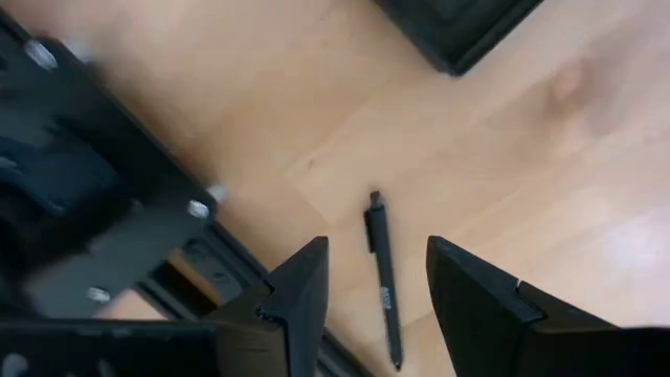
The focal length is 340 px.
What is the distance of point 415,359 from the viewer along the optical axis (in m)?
0.249

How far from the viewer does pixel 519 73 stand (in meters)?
0.171

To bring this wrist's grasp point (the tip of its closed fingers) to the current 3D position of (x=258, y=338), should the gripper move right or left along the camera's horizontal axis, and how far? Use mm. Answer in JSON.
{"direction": "left", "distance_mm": 21}

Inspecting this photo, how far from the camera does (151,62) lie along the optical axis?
184 mm

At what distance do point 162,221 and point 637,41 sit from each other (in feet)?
0.859

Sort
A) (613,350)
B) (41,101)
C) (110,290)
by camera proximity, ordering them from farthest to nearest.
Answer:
(110,290) > (41,101) > (613,350)

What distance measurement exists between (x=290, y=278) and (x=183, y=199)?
14.0 centimetres

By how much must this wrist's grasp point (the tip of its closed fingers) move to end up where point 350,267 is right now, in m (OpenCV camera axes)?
(-0.002, 0.030, 0.113)

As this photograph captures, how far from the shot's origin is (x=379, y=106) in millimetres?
183

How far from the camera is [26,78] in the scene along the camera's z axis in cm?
16.6

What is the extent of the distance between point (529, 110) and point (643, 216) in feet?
0.316

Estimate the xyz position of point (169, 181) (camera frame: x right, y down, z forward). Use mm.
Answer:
(-93, -6, 186)

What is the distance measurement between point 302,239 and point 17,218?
0.136m

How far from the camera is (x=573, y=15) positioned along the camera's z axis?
0.159 m

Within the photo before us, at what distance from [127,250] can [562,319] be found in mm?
216

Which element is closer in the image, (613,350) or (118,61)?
(613,350)

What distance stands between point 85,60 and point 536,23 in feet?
0.779

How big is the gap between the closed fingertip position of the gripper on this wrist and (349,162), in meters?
0.094

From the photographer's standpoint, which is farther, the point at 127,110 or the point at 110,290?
the point at 110,290

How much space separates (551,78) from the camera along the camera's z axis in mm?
170

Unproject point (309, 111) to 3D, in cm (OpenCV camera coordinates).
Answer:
(-1.6, -4.4, 18.7)

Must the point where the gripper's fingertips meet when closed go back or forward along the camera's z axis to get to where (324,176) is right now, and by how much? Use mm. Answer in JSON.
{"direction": "forward", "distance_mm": 92}

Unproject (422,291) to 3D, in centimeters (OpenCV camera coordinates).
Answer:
(5.6, 6.6, 22.6)

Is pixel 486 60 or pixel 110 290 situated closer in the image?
pixel 486 60

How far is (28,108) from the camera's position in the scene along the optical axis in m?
0.169

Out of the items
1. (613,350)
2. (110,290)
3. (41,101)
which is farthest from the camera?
(110,290)

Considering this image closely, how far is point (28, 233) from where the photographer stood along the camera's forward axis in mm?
137
